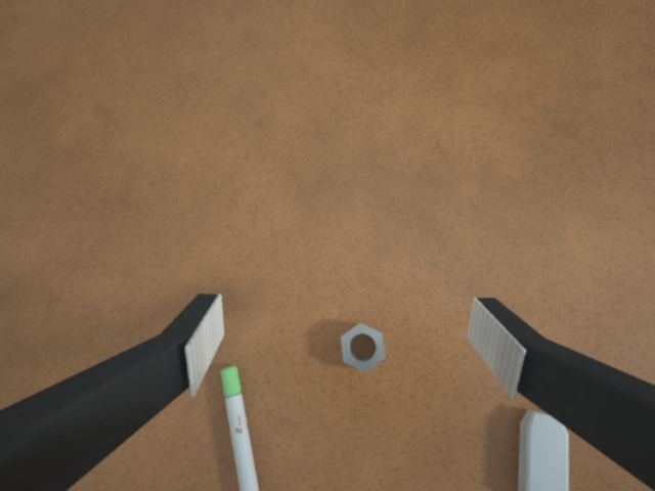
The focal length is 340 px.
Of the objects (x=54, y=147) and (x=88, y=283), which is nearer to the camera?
(x=88, y=283)

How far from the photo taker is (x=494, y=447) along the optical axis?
153 millimetres

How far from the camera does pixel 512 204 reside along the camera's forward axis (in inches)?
6.96

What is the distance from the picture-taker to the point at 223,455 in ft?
0.54

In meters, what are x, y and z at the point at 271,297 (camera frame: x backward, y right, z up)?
(-0.179, -0.029, -0.027)

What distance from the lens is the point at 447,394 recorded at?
0.16 meters

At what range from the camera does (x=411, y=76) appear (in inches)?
7.87

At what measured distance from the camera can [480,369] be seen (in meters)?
0.16

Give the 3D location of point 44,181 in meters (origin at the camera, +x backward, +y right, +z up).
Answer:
(-0.210, -0.173, 0.039)

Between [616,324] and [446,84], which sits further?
[446,84]

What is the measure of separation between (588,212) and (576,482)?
123 millimetres

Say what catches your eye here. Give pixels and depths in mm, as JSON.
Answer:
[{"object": "nut", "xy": [356, 362], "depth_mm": 158}, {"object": "plug", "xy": [542, 453], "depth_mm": 143}]

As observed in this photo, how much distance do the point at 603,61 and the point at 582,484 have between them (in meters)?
0.21

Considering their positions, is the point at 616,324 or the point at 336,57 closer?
the point at 616,324

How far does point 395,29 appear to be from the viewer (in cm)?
20.8

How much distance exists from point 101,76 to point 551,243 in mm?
285

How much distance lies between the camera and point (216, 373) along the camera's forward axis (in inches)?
6.82

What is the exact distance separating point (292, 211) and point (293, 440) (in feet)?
0.37
